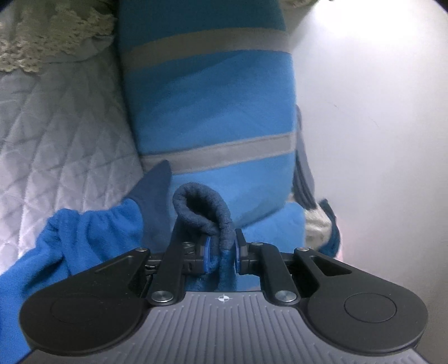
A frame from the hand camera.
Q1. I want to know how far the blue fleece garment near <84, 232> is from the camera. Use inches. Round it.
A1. 7 inches

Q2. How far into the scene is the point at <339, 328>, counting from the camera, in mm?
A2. 40 millimetres

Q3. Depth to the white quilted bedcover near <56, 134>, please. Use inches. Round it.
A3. 7 inches

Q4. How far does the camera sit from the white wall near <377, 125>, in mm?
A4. 640 millimetres

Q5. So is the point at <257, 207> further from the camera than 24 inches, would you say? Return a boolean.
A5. False

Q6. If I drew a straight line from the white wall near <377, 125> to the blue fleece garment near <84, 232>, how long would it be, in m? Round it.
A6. 0.94 metres

